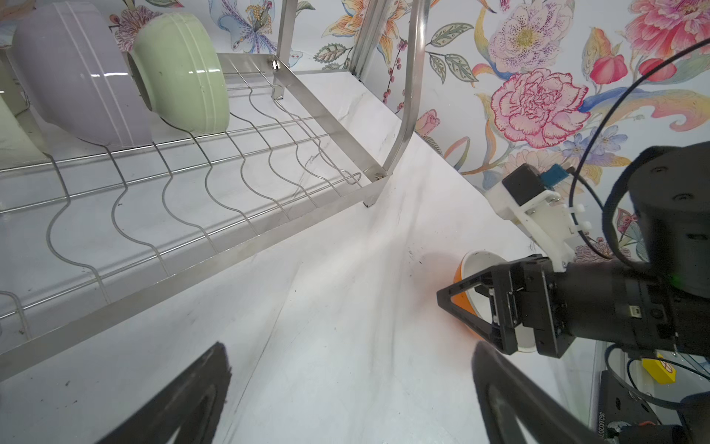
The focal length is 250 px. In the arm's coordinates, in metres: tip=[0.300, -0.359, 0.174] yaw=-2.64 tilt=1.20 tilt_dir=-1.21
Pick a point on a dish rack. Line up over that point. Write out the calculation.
Dish rack: pixel (122, 225)
Spot straight below the gripper: (283, 409)
Gap right in the picture ≈ -0.183 m
Gap up in the picture ≈ 0.134 m
Picture right, in the arm's axes = (cos(yaw), sin(yaw)) = (cos(-2.64), sin(-2.64)) = (-0.877, -0.481)
Picture up, in the arm's axes = (-sin(yaw), cos(yaw)) = (0.481, -0.877)
Move = gap right · picture right + gap up · picture up = -0.183 · (-0.877, -0.481) + 0.134 · (0.481, -0.877) = (0.225, -0.029) m
Target = tip + move = (0.300, -0.359) + (0.225, -0.029) = (0.525, -0.388) m
Distance to move = √(0.225² + (-0.029)²) = 0.227 m
Lined up to begin with (within 0.02 m)? 0.227 ≥ 0.02, so no
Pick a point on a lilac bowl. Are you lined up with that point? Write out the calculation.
Lilac bowl: pixel (67, 62)
Spot straight below the gripper: (283, 409)
Gap right in the picture ≈ -0.211 m
Gap up in the picture ≈ 0.184 m
Picture right, in the arm's axes = (cos(yaw), sin(yaw)) = (cos(-2.64), sin(-2.64)) = (-0.877, -0.481)
Picture up, in the arm's axes = (-sin(yaw), cos(yaw)) = (0.481, -0.877)
Move = gap right · picture right + gap up · picture up = -0.211 · (-0.877, -0.481) + 0.184 · (0.481, -0.877) = (0.274, -0.060) m
Target = tip + move = (0.300, -0.359) + (0.274, -0.060) = (0.574, -0.419) m
Distance to move = √(0.274² + (-0.060)²) = 0.280 m
Lined up (within 0.02 m)? 0.280 ≥ 0.02, so no
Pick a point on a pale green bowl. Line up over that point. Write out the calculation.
Pale green bowl: pixel (178, 77)
Spot straight below the gripper: (283, 409)
Gap right in the picture ≈ -0.155 m
Gap up in the picture ≈ 0.227 m
Picture right, in the arm's axes = (cos(yaw), sin(yaw)) = (cos(-2.64), sin(-2.64)) = (-0.877, -0.481)
Picture up, in the arm's axes = (-sin(yaw), cos(yaw)) = (0.481, -0.877)
Move = gap right · picture right + gap up · picture up = -0.155 · (-0.877, -0.481) + 0.227 · (0.481, -0.877) = (0.245, -0.125) m
Target = tip + move = (0.300, -0.359) + (0.245, -0.125) = (0.545, -0.484) m
Distance to move = √(0.245² + (-0.125)²) = 0.275 m
Lined up to begin with (within 0.02 m)? 0.275 ≥ 0.02, so no
